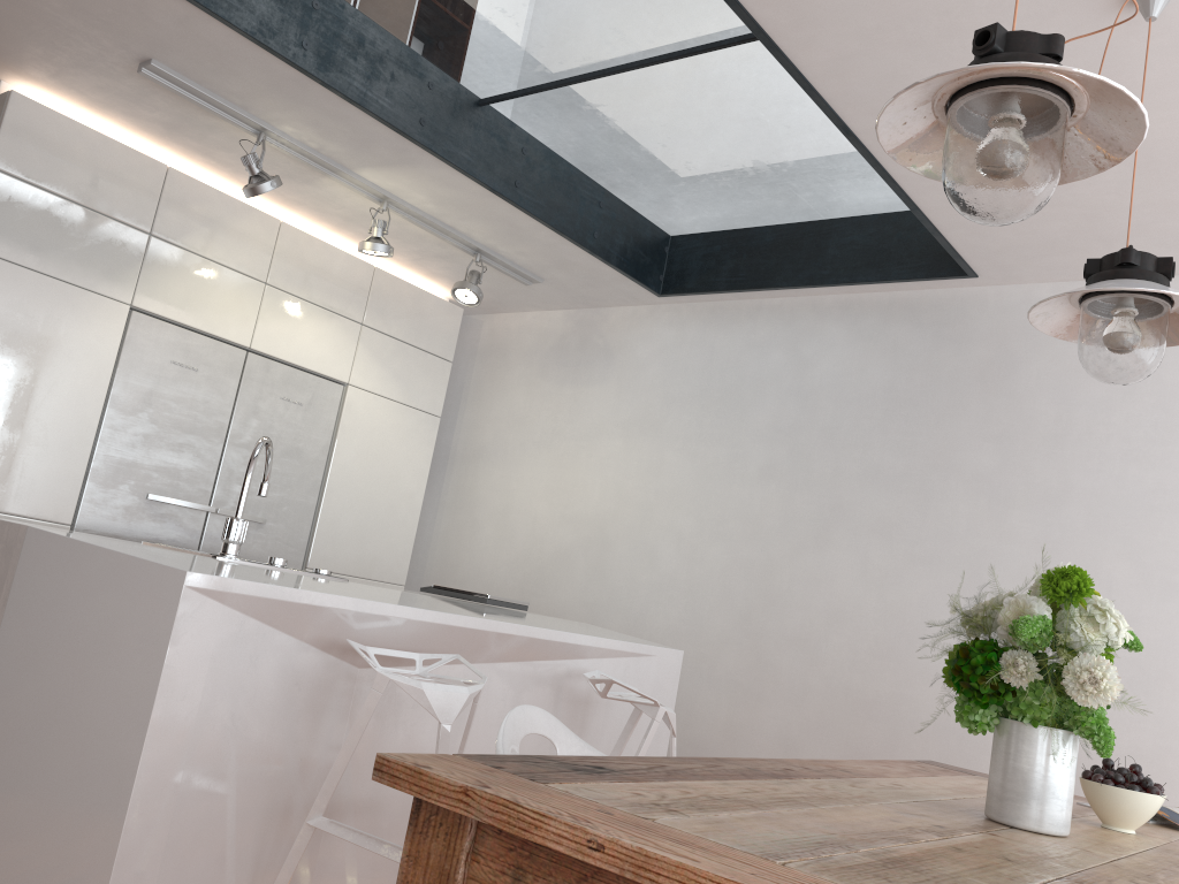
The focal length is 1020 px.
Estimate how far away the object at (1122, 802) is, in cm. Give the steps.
Endpoints: (1079, 780), (1165, 799)
Actual span ≈ 16.3 cm
Apparent span = √((1165 - 1079)² + (799 - 780)²) = 88 px
Distance = focal length · actual span / apparent span = 1020 · 16.3 / 88 = 188.9 cm
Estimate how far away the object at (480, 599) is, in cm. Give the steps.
Endpoints: (421, 587), (528, 607)
Actual span ≈ 42.8 cm
Apparent span = √((528 - 421)² + (607 - 587)²) = 109 px
Distance = focal length · actual span / apparent span = 1020 · 42.8 / 109 = 400.5 cm
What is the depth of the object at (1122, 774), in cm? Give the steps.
Endpoints: (1082, 771), (1164, 788)
Actual span ≈ 15.6 cm
Apparent span = √((1164 - 1082)² + (788 - 771)²) = 84 px
Distance = focal length · actual span / apparent span = 1020 · 15.6 / 84 = 189.4 cm
